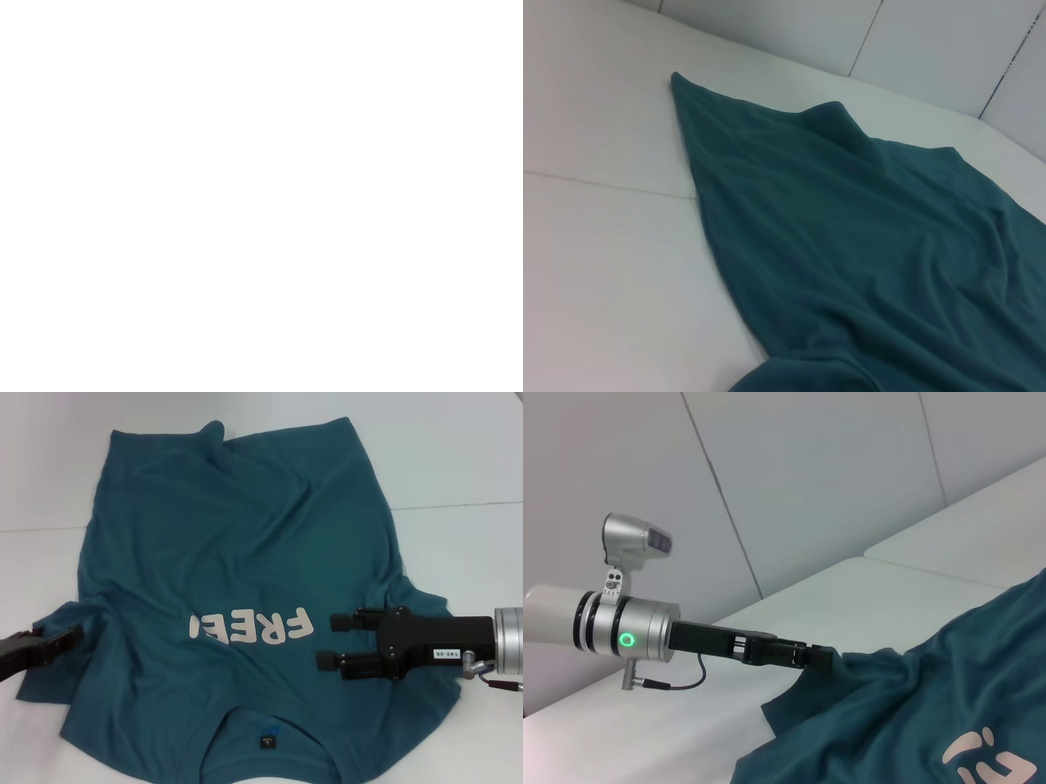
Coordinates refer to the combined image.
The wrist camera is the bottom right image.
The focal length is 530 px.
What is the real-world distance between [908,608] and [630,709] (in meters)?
0.369

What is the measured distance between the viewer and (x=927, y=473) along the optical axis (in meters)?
0.971

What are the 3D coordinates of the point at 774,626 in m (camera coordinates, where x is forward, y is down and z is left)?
(0.758, 0.054, 0.014)

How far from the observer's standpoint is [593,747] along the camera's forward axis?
0.621 meters

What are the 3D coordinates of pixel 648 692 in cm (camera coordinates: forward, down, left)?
(70.6, 13.7, 17.8)

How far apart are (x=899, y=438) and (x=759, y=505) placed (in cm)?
27.6

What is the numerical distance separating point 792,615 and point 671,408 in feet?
1.136

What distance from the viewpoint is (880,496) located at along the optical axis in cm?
95.0

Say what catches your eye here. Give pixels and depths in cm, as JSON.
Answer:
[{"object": "white panelled wall", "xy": [813, 462], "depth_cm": 88.7}]

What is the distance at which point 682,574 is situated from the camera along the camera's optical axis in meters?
0.859

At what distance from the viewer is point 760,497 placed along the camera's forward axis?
87.2cm

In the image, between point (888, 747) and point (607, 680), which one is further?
point (607, 680)

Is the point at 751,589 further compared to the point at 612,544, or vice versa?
the point at 751,589

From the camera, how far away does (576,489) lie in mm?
765

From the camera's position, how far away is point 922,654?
0.499 m

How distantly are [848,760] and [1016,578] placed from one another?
328mm

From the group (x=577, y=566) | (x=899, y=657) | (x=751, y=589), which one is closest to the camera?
(x=899, y=657)

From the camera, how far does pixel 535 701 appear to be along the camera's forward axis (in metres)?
0.816
